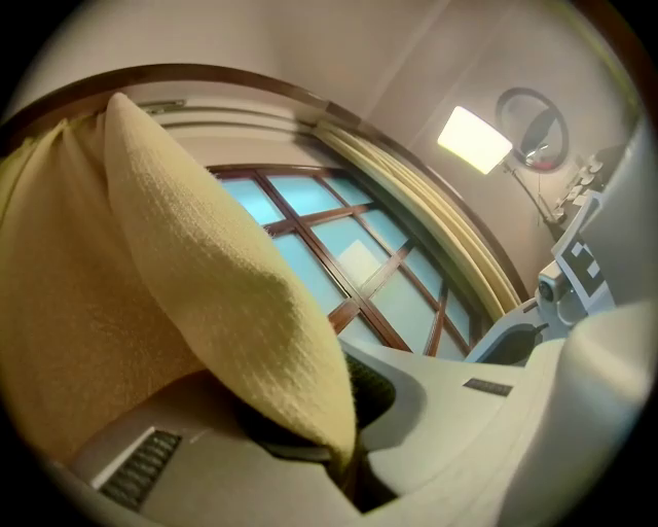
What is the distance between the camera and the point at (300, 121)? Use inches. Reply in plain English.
The point at (300, 121) sits 30.4 in from the camera.

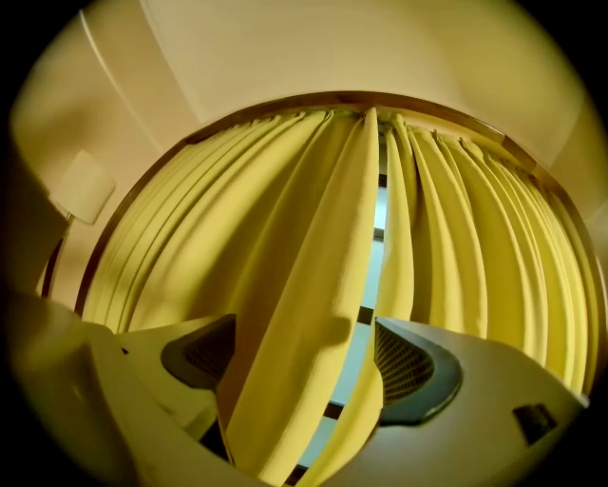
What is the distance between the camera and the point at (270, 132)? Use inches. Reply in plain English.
The point at (270, 132) sits 20.3 in from the camera.

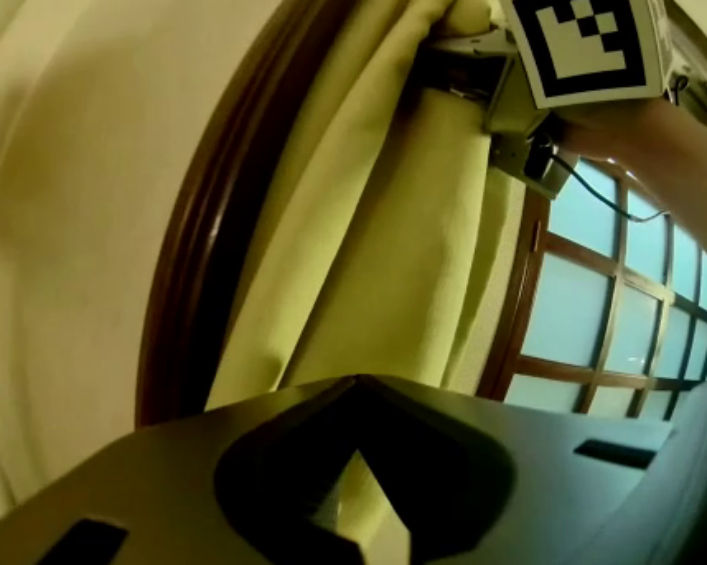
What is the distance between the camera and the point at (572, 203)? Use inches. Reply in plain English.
The point at (572, 203) sits 17.7 in from the camera.

